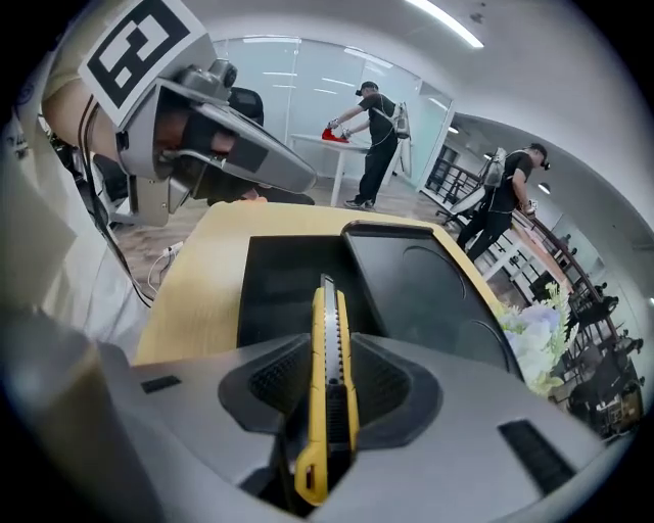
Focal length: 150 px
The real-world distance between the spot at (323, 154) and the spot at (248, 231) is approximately three hundred eleven centimetres.
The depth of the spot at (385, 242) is eighteen centimetres.
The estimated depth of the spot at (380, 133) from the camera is one hundred forty-three centimetres.
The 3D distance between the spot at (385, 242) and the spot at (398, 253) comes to two centimetres.
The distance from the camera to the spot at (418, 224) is thirty-nine centimetres.
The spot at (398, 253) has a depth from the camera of seventeen centimetres.
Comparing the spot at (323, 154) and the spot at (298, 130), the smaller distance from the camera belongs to the spot at (298, 130).
